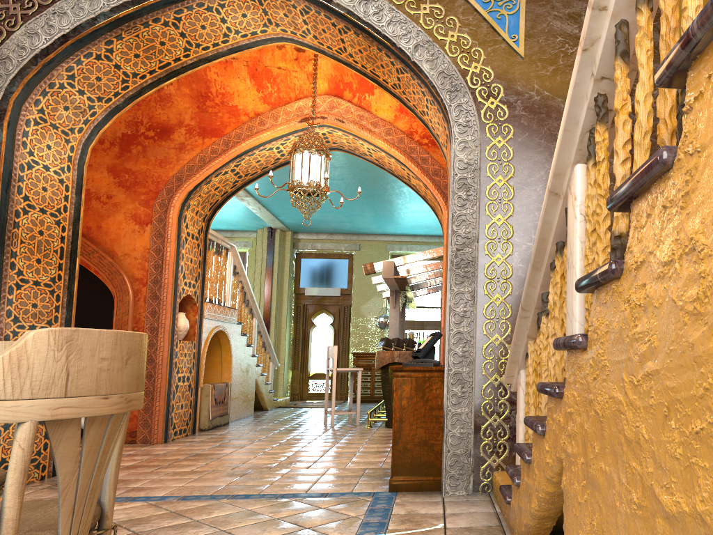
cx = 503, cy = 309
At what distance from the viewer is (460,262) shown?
16.3 ft

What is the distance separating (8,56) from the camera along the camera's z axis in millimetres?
4700

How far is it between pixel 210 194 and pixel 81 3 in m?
3.92

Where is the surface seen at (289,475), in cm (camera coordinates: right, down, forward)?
(-196, 157, 562)

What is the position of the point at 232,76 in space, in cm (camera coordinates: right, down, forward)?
(-360, -309, 787)

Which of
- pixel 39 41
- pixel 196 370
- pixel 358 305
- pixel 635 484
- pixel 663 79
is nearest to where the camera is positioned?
pixel 663 79

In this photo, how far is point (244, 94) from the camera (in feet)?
26.2

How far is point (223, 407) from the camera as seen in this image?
974cm

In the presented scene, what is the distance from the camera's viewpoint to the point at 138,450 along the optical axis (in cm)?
713

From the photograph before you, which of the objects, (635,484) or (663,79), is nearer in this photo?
(663,79)

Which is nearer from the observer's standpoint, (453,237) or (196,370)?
(453,237)

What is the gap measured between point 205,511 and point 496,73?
419 cm

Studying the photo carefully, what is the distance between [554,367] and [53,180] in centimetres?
518

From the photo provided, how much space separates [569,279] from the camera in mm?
2536

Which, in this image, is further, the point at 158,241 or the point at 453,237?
the point at 158,241

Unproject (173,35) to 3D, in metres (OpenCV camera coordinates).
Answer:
(-3.05, -2.52, 5.46)

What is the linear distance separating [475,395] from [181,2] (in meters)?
4.27

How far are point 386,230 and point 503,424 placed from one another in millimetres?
11239

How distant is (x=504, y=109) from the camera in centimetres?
521

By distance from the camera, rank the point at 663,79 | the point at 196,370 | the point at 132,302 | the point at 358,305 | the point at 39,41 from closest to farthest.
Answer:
the point at 663,79
the point at 39,41
the point at 132,302
the point at 196,370
the point at 358,305

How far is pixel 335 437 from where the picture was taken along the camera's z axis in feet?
27.6

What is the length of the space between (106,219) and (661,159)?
8.61 m

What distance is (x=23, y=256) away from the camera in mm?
5025
